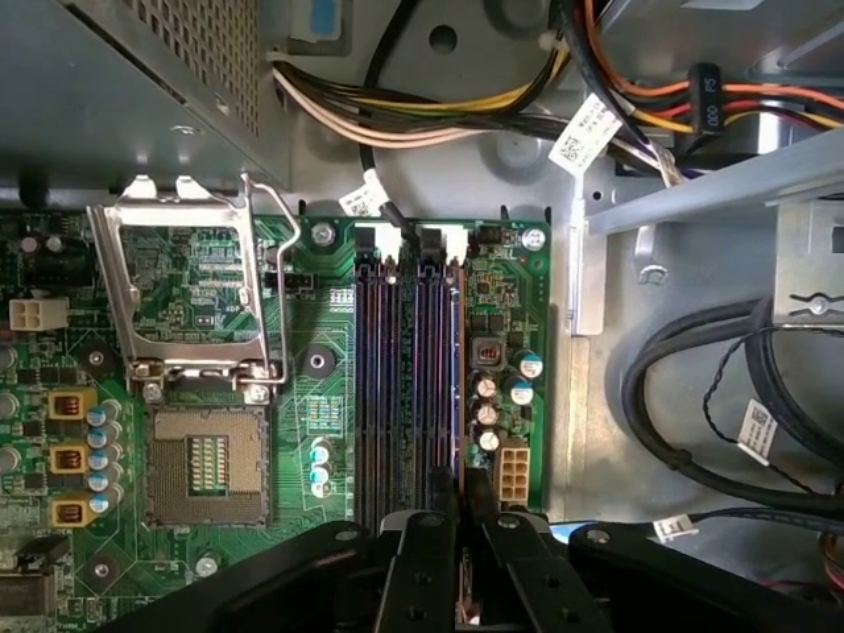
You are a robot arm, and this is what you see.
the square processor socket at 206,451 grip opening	4.0 cm
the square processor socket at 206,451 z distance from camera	17.8 cm
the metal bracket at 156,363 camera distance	17.1 cm
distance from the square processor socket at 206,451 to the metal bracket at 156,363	3.5 cm
